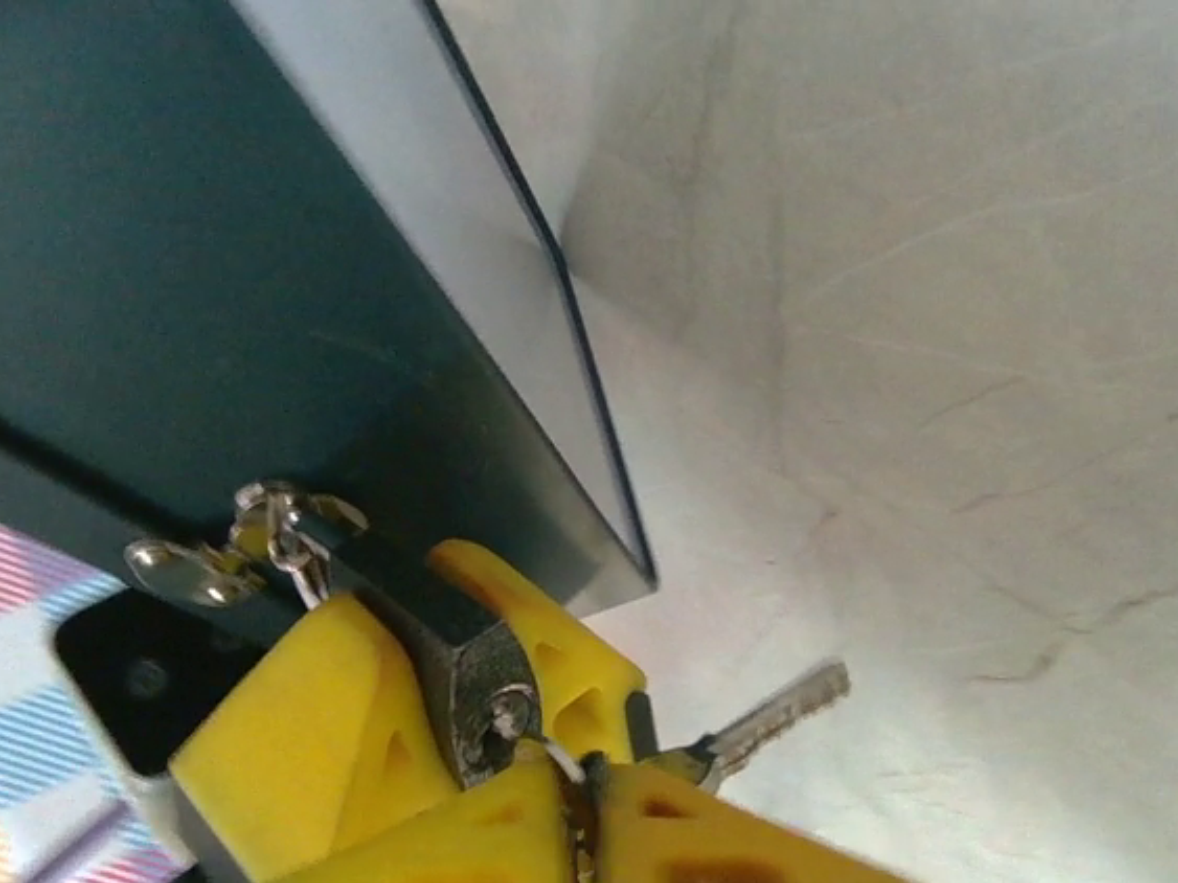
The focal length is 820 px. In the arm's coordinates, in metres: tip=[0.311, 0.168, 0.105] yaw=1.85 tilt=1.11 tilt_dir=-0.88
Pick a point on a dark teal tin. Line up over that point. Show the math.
Dark teal tin: at (137, 252)
Where the gripper would land: (1127, 512)
Gap right in the picture ≈ -0.063 m
Gap up in the picture ≈ 0.046 m
Picture right, in the arm's axes = (cos(yaw), sin(yaw)) = (cos(1.85), sin(1.85)) = (-0.276, 0.961)
Picture up, in the arm's axes = (-sin(yaw), cos(yaw)) = (-0.961, -0.276)
Move = gap right × picture right + gap up × picture up = -0.063 × (-0.276, 0.961) + 0.046 × (-0.961, -0.276) = (-0.027, -0.073) m
Goal = tip + move = (0.311, 0.168) + (-0.027, -0.073) = (0.284, 0.095) m
Distance to move = √((-0.027)² + (-0.073)²) = 0.078 m
Already lined up (within 0.02 m)? 0.078 ≥ 0.02, so no
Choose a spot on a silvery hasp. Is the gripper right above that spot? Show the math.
Silvery hasp: at (197, 570)
Where the gripper would land: (1127, 512)
Gap right in the picture ≈ -0.066 m
Gap up in the picture ≈ -0.008 m
Picture right, in the arm's axes = (cos(yaw), sin(yaw)) = (cos(1.85), sin(1.85)) = (-0.276, 0.961)
Picture up, in the arm's axes = (-sin(yaw), cos(yaw)) = (-0.961, -0.276)
Move = gap right × picture right + gap up × picture up = -0.066 × (-0.276, 0.961) + (-0.008) × (-0.961, -0.276) = (0.026, -0.061) m
Goal = tip + move = (0.311, 0.168) + (0.026, -0.061) = (0.337, 0.107) m
Distance to move = √(0.026² + (-0.061)²) = 0.066 m
Lined up (within 0.02 m)? 0.066 ≥ 0.02, so no
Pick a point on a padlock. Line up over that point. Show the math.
Padlock: at (476, 691)
Where the gripper would land: (1127, 512)
Gap right in the picture ≈ -0.019 m
Gap up in the picture ≈ 0.004 m
Picture right, in the arm's axes = (cos(yaw), sin(yaw)) = (cos(1.85), sin(1.85)) = (-0.276, 0.961)
Picture up, in the arm's axes = (-sin(yaw), cos(yaw)) = (-0.961, -0.276)
Move = gap right × picture right + gap up × picture up = -0.019 × (-0.276, 0.961) + 0.004 × (-0.961, -0.276) = (0.001, -0.019) m
Goal = tip + move = (0.311, 0.168) + (0.001, -0.019) = (0.312, 0.149) m
Distance to move = √(0.001² + (-0.019)²) = 0.019 m
Already lined up (within 0.02 m)? 0.019 < 0.02, so yes
